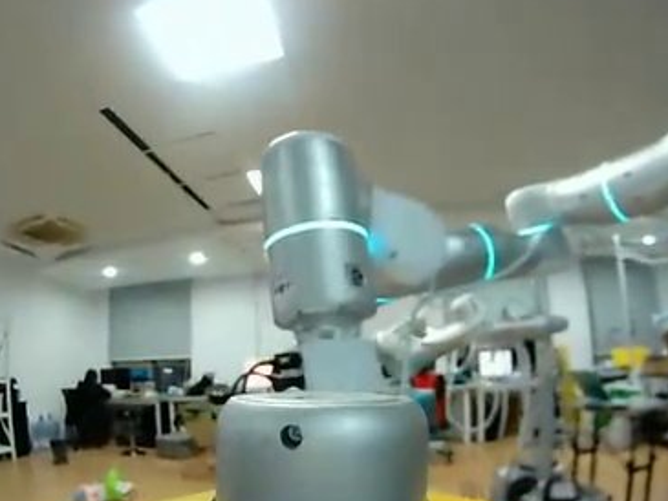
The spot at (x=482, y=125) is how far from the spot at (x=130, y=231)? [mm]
3547 mm
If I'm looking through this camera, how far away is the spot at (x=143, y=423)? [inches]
171.9 in
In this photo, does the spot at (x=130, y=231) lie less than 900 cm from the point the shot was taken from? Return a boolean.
True
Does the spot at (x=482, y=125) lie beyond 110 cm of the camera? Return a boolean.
True
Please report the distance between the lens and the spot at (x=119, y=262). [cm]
448.5 cm
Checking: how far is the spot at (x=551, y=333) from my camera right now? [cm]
170.5 cm
